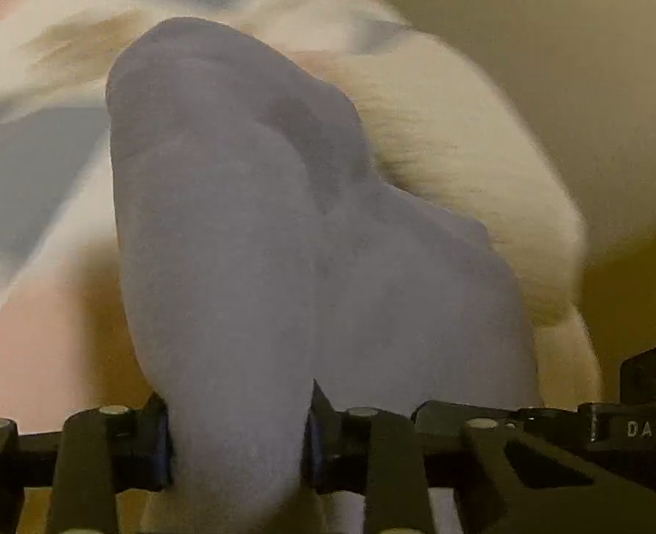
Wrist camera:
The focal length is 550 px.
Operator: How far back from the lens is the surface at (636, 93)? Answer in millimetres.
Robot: 1179 mm
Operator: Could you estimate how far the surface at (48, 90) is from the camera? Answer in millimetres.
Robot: 280 mm
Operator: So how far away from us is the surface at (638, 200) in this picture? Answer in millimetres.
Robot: 1292 mm
